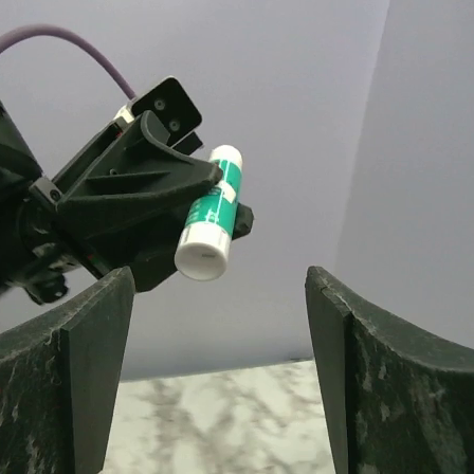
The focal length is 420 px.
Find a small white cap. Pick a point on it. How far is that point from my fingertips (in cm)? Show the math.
Where the fingertips would meet: at (218, 277), depth ~ 14.9 cm
Small white cap: at (202, 254), depth ~ 14.9 cm
Ahead = object depth - fingertip depth = 14.9 - 14.9 = 0.0 cm
Right of the fingertips ~ -0.6 cm
Down from the fingertips ~ -0.8 cm
Distance = sqrt(ahead**2 + right**2 + down**2) = sqrt(0.0**2 + (-0.6)**2 + (-0.8)**2) = 1.0 cm
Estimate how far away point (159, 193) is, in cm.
17.9
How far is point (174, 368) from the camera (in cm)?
86.6
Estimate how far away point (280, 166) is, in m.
0.802
